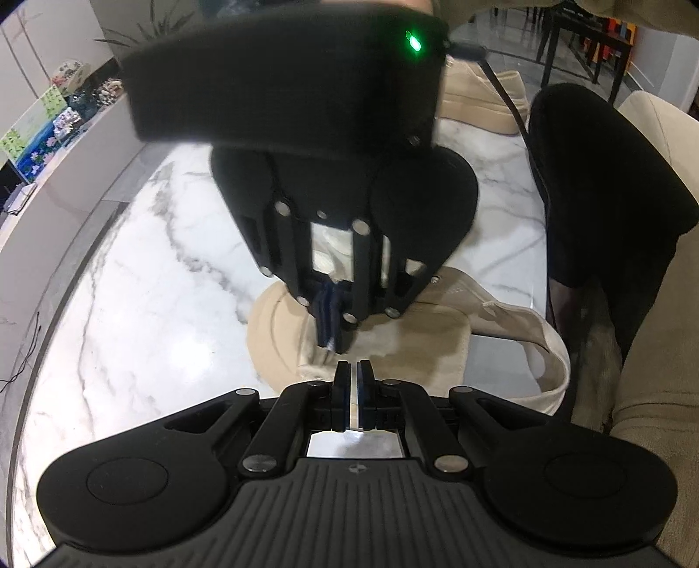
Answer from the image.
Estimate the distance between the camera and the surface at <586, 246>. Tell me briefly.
Somewhere near 0.309m.

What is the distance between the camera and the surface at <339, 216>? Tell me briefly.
Approximately 0.124m.

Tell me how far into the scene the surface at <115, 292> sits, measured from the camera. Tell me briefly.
About 0.335m.

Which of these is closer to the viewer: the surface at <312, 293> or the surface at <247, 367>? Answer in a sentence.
The surface at <312, 293> is in front.

